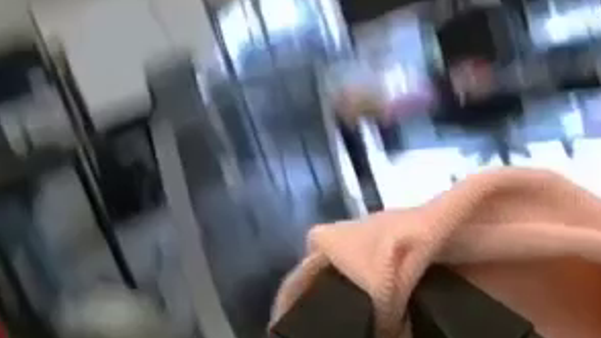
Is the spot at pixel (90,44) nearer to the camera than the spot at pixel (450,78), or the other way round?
The spot at pixel (450,78).
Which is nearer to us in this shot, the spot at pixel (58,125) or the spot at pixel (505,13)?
The spot at pixel (505,13).
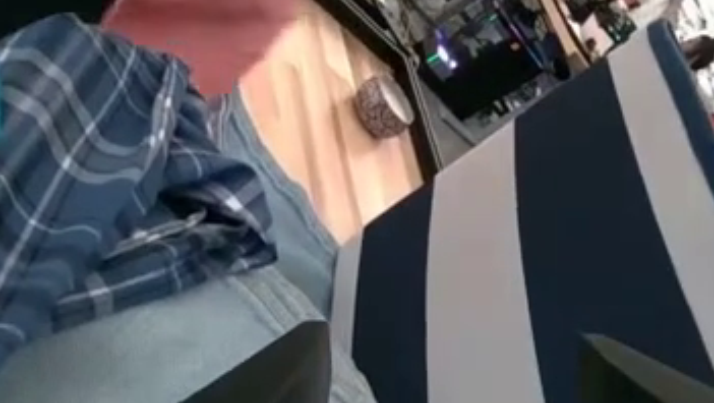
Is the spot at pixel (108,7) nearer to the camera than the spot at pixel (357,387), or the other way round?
The spot at pixel (357,387).
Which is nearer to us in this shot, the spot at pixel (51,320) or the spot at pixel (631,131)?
The spot at pixel (51,320).
